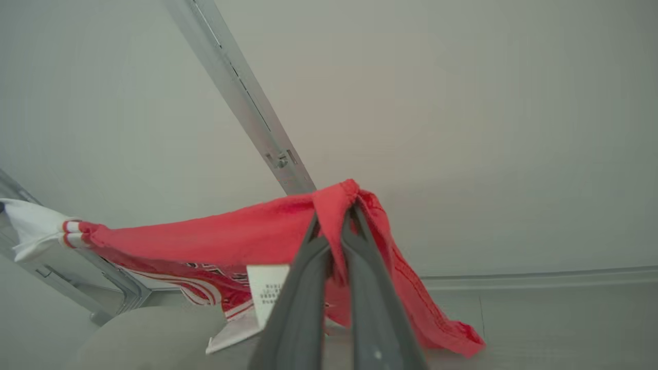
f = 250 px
Q1. Need depth of pixel (245, 163) from the camera. Answer in m. Answer in JSON.
A1. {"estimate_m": 0.543}

Q2. At what distance from the camera does pixel (236, 35) appear in m? Answer in JSON.
A2. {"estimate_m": 0.389}

Q3. What is the Euclidean distance between pixel (151, 119) and pixel (139, 153) in m? Answer in JSON.
A3. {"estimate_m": 0.127}

Q4. Can you tell me which is farther away, pixel (152, 174) or pixel (151, 119)? Answer in JSON.
A4. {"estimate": "pixel (152, 174)"}

Q5. whats closer to the camera pixel (555, 95) or pixel (529, 251)
Answer in JSON.
A5. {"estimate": "pixel (555, 95)"}

Q6. Camera distance of pixel (139, 153) in m? Answer in JSON.
A6. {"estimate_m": 0.610}

Q7. Tell me how far it is between pixel (555, 95) and pixel (245, 163). Answer in m. Answer in JSON.
A7. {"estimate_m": 0.530}

